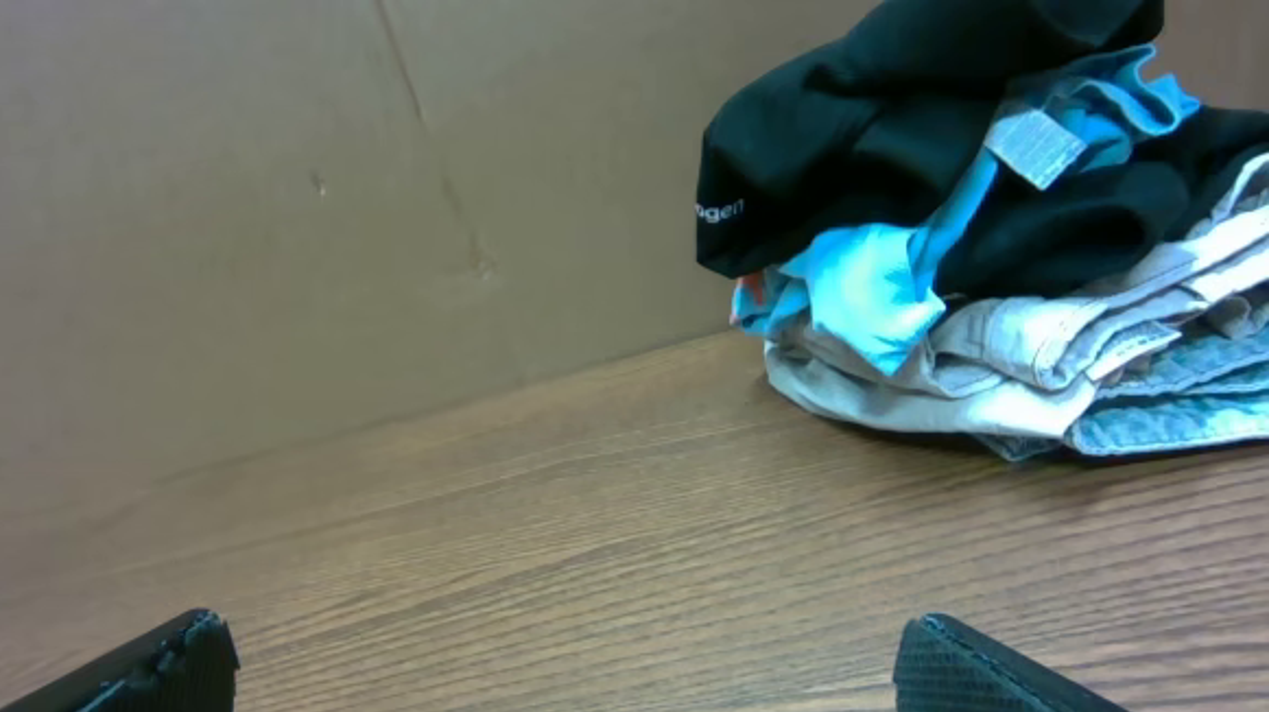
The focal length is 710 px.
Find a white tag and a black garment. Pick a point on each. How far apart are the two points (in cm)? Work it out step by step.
White tag: pixel (1038, 149), depth ≈ 34.8 cm
Black garment: pixel (839, 145), depth ≈ 35.5 cm
Difference in the image plane ≈ 9.7 cm
Depth difference = 35.5 − 34.8 = 0.7 cm
Straight-line distance = √(difference in the image plane² + depth difference²) = √(9.7² + 0.7²) = 9.7 cm
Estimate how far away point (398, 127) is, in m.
0.543
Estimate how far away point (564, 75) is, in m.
0.521
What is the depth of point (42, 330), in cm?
64.6
